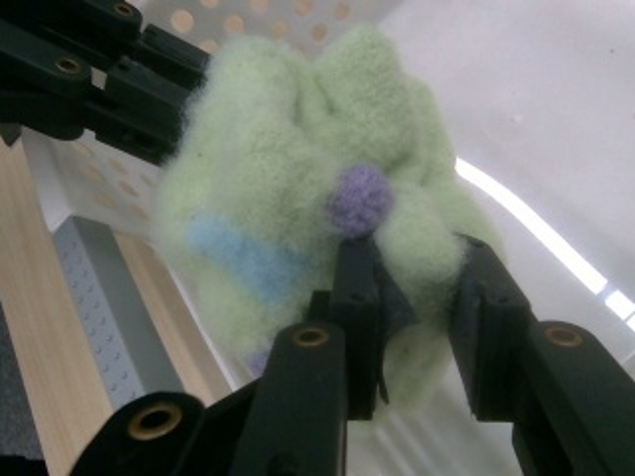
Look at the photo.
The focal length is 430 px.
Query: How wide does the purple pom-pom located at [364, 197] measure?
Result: 0.5 in
